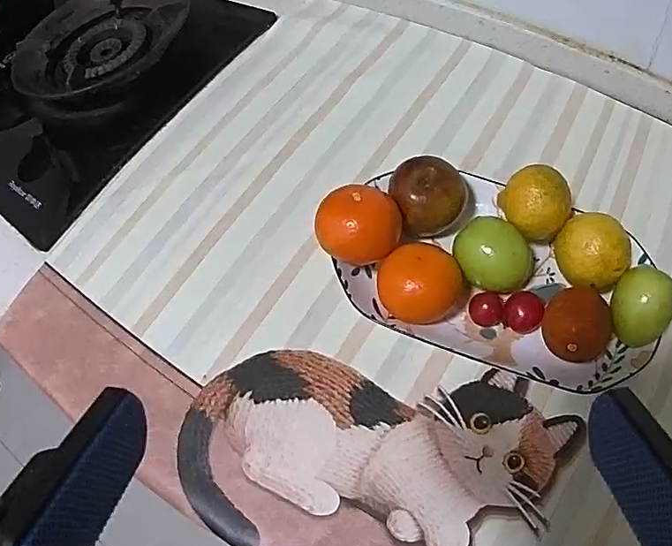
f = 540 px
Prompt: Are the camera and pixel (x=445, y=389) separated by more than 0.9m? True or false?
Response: False

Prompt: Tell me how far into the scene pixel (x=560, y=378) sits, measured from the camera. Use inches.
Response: 14.6in

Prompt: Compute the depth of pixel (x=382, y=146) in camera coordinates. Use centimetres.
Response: 51.6cm

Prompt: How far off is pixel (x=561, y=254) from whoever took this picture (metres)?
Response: 0.393m

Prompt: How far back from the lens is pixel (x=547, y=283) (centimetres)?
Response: 42.4cm

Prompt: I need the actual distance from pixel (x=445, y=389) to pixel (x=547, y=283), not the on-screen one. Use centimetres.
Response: 12.3cm

